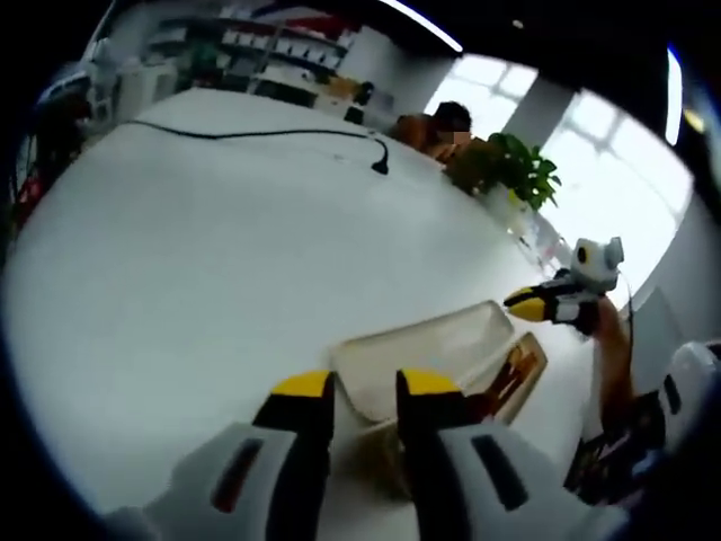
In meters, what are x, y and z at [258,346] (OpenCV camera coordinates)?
(-0.060, 0.043, 0.115)

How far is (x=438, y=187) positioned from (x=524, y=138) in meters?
2.61

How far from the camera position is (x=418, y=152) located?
113.7 centimetres

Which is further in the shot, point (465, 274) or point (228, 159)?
point (465, 274)

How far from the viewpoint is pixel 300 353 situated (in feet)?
0.41

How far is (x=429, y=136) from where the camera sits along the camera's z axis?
115.9 cm

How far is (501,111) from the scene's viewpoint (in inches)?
90.06

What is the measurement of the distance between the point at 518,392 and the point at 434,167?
981 mm

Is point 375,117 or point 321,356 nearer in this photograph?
point 321,356

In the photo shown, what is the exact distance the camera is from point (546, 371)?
0.775ft

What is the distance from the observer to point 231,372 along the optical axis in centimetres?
9.7

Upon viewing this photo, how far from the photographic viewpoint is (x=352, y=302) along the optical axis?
173mm

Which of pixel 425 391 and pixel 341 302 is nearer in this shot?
pixel 425 391

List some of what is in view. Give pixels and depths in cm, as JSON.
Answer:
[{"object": "white table", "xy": [225, 271], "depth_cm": 13.7}, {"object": "potted plant", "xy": [513, 169], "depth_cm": 75.3}, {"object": "cutlery case", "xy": [434, 344], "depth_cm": 18.0}]

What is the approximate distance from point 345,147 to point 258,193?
353mm

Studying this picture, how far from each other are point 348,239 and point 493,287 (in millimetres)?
239

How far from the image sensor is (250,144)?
293 mm

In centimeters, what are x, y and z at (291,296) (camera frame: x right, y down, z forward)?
(-5.0, 1.9, 15.0)
